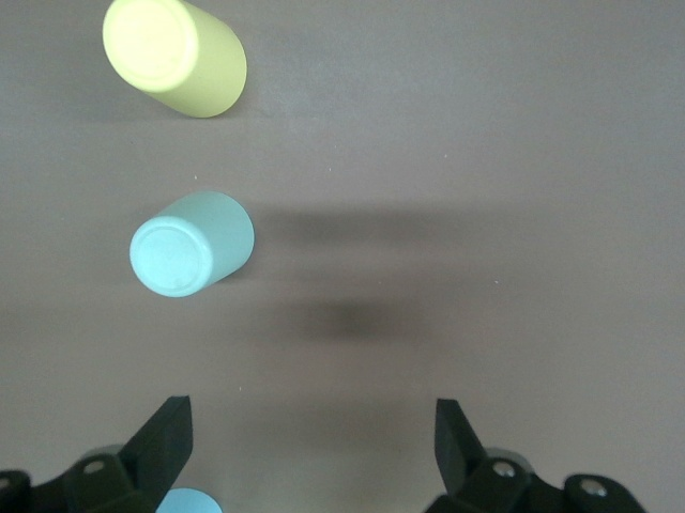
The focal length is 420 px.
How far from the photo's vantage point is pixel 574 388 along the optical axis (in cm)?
38.5

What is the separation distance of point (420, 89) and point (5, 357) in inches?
17.34

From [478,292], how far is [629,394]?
0.598 ft

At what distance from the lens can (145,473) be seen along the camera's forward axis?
11.5 centimetres

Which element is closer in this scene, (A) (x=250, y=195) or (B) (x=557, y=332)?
(A) (x=250, y=195)

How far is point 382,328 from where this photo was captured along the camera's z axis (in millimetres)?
372

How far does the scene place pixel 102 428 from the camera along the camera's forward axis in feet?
1.32

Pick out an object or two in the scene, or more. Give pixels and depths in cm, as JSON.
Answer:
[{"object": "grey-green cup", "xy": [191, 244], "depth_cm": 27.0}]

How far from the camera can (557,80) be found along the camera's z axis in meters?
0.32

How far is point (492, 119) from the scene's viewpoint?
1.071 feet

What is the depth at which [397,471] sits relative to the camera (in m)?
0.41

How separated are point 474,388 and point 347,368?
0.12 meters

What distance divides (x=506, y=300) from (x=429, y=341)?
77 mm

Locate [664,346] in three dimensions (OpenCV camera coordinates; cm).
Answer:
(29.1, 8.1, 37.4)

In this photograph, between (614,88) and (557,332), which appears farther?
(557,332)

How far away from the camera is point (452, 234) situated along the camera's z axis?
0.35m

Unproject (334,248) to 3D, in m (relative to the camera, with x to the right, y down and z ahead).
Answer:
(-0.009, -0.008, 0.354)
